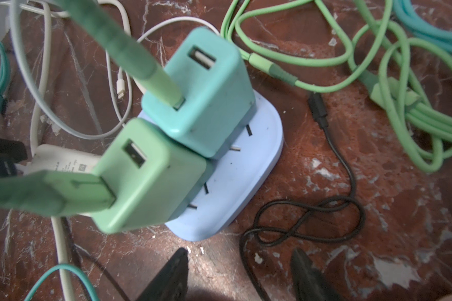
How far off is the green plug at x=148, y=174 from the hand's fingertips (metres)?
0.062 m
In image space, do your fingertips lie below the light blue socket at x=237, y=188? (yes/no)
Yes
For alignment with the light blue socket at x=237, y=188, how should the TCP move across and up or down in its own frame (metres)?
0.001 m right, 0.026 m up
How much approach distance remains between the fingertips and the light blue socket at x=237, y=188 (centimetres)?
2.1 cm
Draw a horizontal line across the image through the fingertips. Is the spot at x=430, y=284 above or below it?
Below
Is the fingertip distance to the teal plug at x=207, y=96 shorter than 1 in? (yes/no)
No
